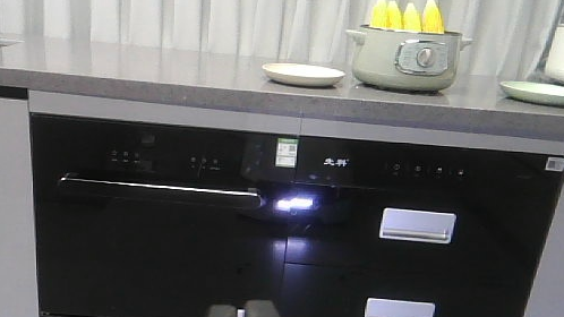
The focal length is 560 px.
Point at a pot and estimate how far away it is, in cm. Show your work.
Location: (393, 59)
Opposite edges: (355, 55), (457, 63)
Size in pixels = √((457 − 355)² + (63 − 55)²) = 102 px
Actual size ≈ 22.7 cm
Depth = focal length × actual size / size in pixels = 560 × 22.7 / 102 = 124.6 cm
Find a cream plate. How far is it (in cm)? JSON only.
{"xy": [535, 93], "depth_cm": 126.8}
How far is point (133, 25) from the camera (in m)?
1.759
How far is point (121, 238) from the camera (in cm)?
130.8
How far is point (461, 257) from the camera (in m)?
1.319
